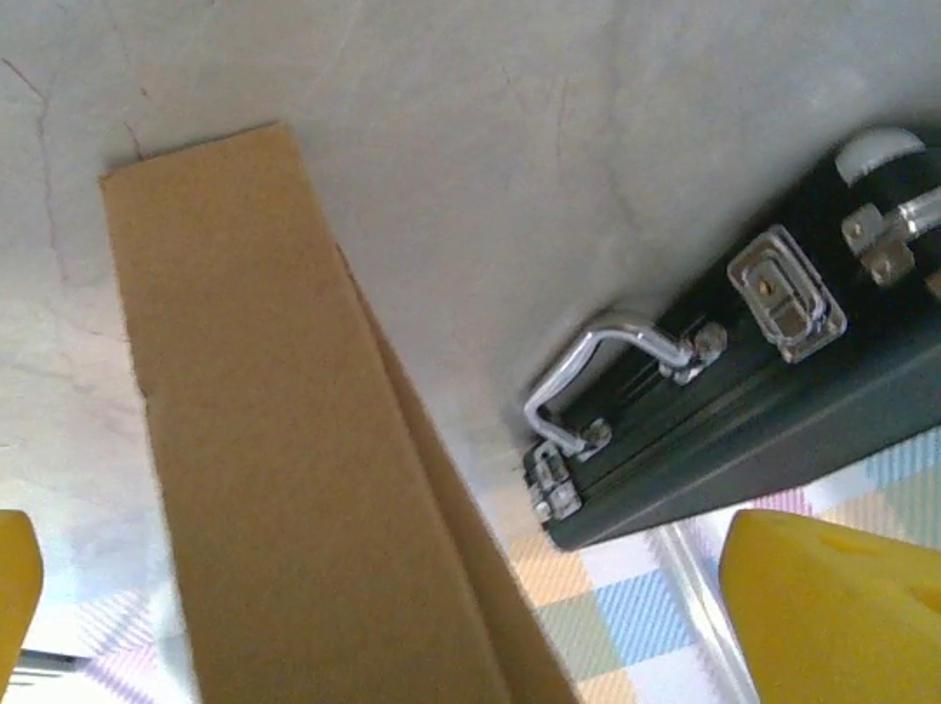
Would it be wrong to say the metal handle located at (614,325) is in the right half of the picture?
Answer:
No
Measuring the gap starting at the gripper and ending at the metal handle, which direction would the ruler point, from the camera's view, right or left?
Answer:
Right
